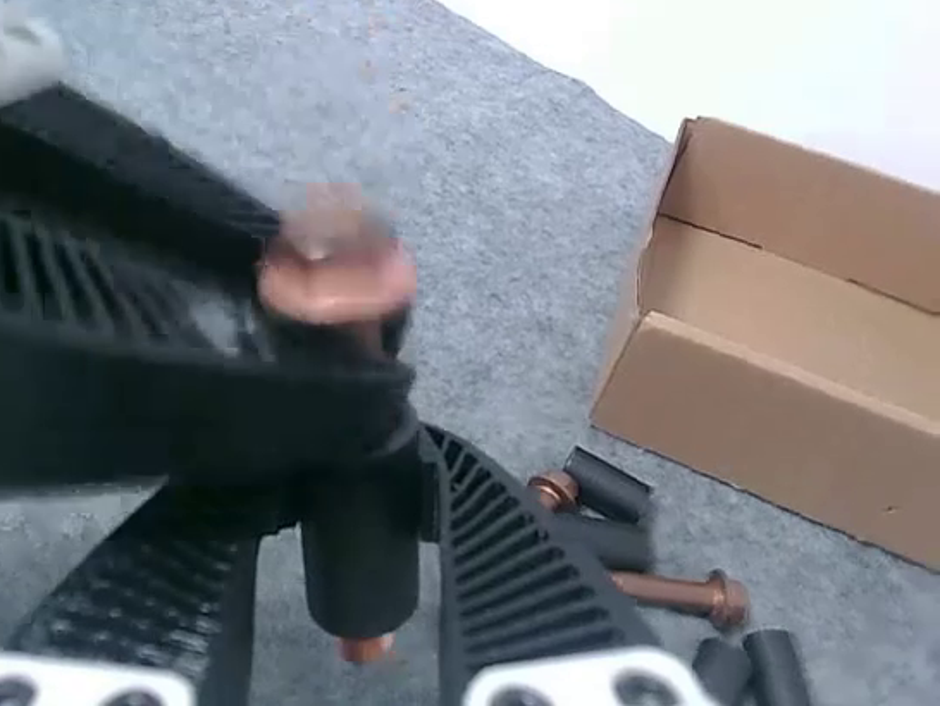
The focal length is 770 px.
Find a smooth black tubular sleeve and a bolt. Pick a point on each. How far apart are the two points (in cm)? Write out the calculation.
Smooth black tubular sleeve: pixel (770, 653), depth ≈ 26.3 cm
Bolt: pixel (720, 598), depth ≈ 27.6 cm
Difference across the image ≈ 1.8 cm
Depth difference = 27.6 - 26.3 = 1.3 cm
Distance = √(difference across the image² + depth difference²) = √(1.8² + 1.3²) = 2.2 cm
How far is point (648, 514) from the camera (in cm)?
31.2
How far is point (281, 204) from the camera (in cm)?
41.3
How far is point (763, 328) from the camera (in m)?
0.408
